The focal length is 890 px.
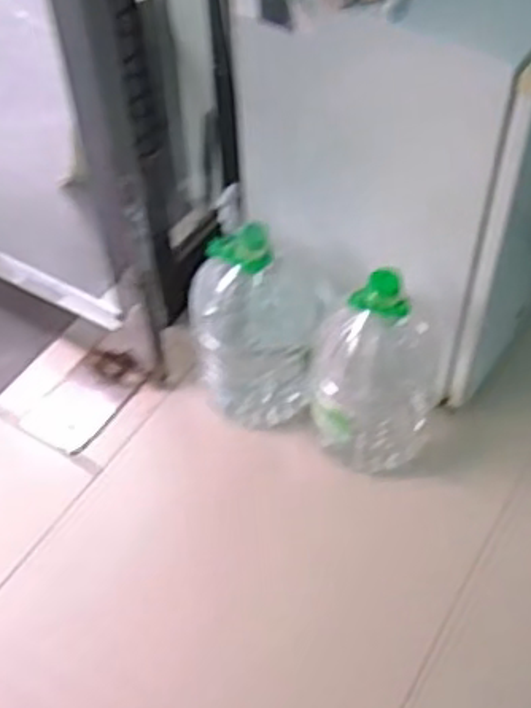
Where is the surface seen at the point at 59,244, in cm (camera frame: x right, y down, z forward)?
(-59.9, -32.0, 266.7)

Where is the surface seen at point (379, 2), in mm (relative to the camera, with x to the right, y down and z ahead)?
(169, -516, 1306)

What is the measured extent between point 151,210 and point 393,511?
0.77 metres

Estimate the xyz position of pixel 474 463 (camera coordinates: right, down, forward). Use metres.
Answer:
(0.444, 0.233, 1.846)

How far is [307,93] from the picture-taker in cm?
157.6

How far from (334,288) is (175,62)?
611mm

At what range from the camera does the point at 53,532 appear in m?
1.72

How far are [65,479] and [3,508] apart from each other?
0.410ft

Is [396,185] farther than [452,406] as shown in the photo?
No

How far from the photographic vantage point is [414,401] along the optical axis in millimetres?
1740

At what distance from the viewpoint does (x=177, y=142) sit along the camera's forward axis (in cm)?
202.9

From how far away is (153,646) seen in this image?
155.1cm

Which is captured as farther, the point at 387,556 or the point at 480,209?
the point at 387,556

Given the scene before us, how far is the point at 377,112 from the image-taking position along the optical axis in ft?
5.06

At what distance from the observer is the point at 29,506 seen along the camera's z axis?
5.747 ft

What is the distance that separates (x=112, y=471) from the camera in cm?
179.8

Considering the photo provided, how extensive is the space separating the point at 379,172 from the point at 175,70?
58.0 centimetres

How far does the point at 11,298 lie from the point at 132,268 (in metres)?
0.45

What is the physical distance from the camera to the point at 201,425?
6.054 ft

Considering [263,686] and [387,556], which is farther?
[387,556]

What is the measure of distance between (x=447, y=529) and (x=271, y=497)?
1.222 feet
